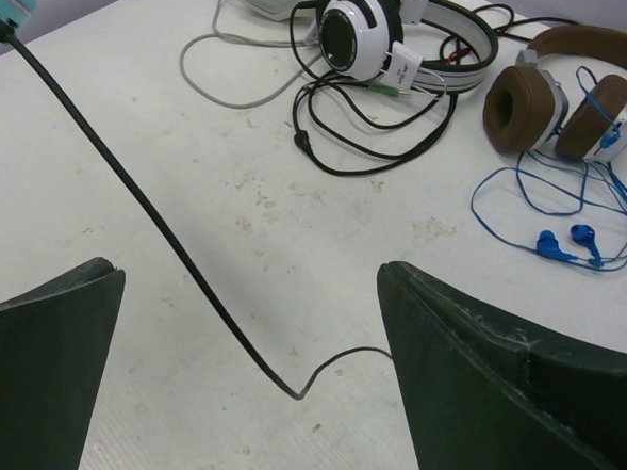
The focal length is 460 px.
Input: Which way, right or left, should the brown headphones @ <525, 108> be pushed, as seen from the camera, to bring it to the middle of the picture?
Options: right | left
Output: left
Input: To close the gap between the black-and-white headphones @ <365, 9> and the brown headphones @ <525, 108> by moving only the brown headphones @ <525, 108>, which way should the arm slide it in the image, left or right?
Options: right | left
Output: left
